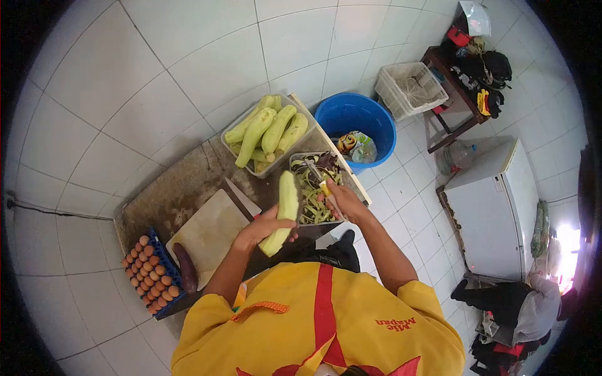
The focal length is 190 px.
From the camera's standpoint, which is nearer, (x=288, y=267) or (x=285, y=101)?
(x=288, y=267)

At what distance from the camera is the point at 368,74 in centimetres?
97.9

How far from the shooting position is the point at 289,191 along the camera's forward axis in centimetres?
45.9

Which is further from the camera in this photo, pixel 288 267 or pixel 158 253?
pixel 158 253

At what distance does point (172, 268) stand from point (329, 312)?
1.958 ft

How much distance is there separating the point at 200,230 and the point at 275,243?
34.8cm

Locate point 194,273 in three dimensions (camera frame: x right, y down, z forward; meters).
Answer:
(-0.375, 0.290, 0.562)

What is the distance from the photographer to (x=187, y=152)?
679 millimetres

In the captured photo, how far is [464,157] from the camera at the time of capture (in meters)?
1.165

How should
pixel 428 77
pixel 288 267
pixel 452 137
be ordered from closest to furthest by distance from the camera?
pixel 288 267 → pixel 428 77 → pixel 452 137

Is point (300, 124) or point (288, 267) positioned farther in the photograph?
point (300, 124)

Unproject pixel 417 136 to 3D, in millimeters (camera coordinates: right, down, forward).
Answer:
(1100, -523, 1515)

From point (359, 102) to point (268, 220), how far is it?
0.913m

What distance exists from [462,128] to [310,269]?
5.812 feet

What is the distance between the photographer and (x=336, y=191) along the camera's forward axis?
18.18 inches

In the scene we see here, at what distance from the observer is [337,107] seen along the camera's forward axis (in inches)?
41.41

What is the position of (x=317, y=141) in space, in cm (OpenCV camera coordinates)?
(6.3, -18.7, 70.0)

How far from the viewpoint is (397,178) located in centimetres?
144.3

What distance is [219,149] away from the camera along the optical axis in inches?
26.96

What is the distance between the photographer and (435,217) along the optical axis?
4.566ft

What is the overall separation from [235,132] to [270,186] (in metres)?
0.222

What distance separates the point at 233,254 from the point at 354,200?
1.012 feet

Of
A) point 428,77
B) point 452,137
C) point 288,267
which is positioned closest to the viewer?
point 288,267
